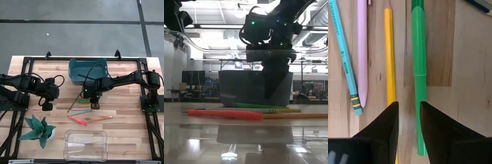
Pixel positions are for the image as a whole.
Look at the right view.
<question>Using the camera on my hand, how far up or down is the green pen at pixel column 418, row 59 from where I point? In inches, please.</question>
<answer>1.1 in up.</answer>
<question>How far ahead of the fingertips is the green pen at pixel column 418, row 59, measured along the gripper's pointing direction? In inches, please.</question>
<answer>1.3 in.</answer>
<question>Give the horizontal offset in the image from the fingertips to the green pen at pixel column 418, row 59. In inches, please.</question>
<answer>0.3 in right.</answer>
